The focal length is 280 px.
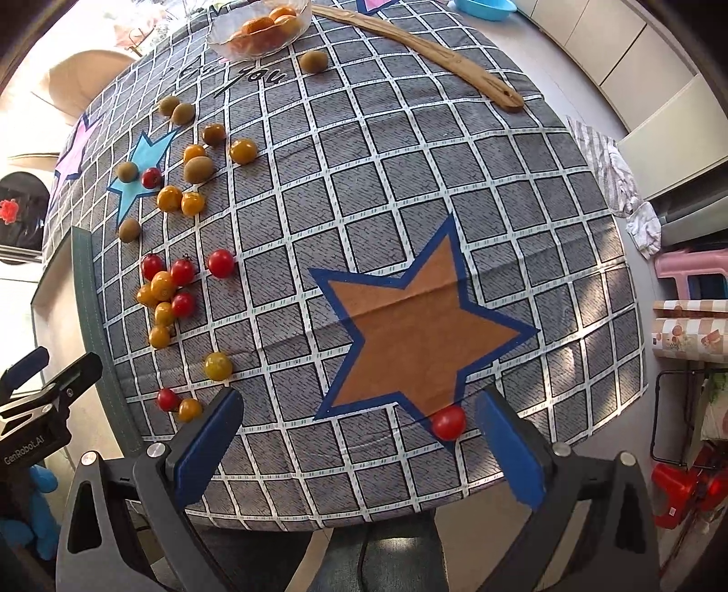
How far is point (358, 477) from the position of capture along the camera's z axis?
180 millimetres

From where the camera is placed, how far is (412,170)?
187mm

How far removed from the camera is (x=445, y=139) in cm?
18.5

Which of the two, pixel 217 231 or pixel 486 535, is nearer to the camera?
pixel 217 231

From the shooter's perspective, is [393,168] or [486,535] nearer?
[393,168]

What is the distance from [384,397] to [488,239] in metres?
0.133

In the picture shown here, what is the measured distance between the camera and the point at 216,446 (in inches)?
3.17

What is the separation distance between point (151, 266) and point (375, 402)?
0.709ft

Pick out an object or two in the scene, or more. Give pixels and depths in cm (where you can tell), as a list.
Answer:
- long wooden paddle (428, 50)
- lone red cherry tomato (448, 422): 16.4 cm
- checked tablecloth (410, 173): 18.7 cm

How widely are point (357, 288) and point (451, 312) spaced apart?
65 millimetres

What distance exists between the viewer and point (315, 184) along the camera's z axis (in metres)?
0.194

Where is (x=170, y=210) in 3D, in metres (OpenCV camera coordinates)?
(-0.168, -0.089, 0.199)

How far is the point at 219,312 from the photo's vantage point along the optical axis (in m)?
0.199

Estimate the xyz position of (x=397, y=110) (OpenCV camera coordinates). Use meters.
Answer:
(0.034, -0.166, 0.188)

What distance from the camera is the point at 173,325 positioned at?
0.676ft

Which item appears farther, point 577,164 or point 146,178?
point 146,178

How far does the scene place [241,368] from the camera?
0.196m

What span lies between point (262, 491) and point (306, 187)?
248 millimetres
